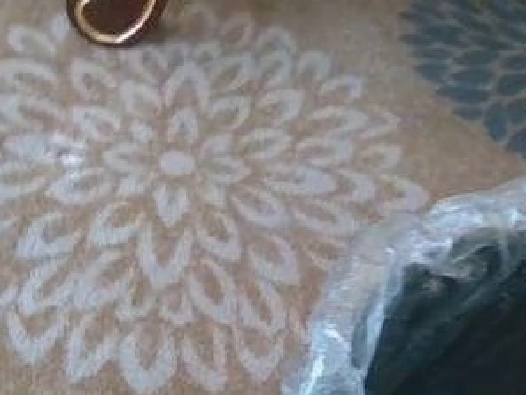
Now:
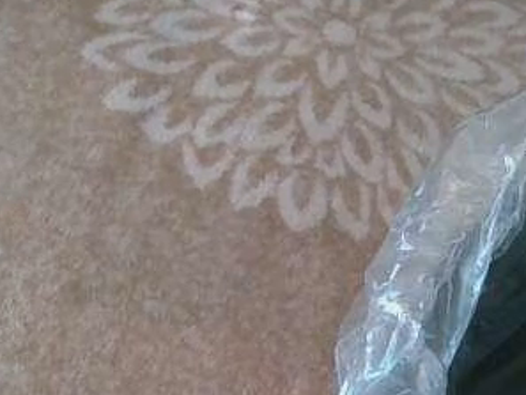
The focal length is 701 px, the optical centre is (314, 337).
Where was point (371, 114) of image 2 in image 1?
[218, 247]
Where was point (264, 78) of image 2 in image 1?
[97, 226]
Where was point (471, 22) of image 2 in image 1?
[318, 131]
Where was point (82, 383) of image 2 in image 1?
out of view
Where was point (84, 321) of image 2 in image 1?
out of view
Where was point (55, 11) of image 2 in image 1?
out of view
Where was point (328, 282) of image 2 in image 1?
out of view
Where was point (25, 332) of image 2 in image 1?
out of view
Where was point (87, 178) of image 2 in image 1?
out of view
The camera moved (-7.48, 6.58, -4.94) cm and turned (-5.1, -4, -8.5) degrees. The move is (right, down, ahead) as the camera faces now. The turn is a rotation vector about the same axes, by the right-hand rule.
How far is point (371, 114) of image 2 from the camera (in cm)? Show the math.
Same point in image 1: (218, 247)
Lens distortion: small
Corrected for the turn = (218, 247) rotated by (5.1, 4, 8.5) degrees = (285, 174)
Shift in x = 285 - 371 = -86 px
Pixels from centre = 285 - 314 = -29 px
Depth = (focal length * move right - pixels from centre * move ahead) / shift = (701 * (-7.48) - (-29) * (-4.94)) / (-86) = (-5243.48 - 143.26) / (-86) = -5386.74 / (-86) = 62.6 cm
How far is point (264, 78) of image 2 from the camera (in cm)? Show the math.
Same point in image 1: (97, 226)
Lens distortion: small
Corrected for the turn = (97, 226) rotated by (5.1, 4, 8.5) degrees = (169, 136)
Shift in x = 169 - 264 = -95 px
Pixels from centre = 169 - 314 = -145 px
Depth = (focal length * move right - pixels from centre * move ahead) / shift = (701 * (-7.48) - (-145) * (-4.94)) / (-95) = (-5243.48 - 716.3) / (-95) = -5959.78 / (-95) = 62.7 cm
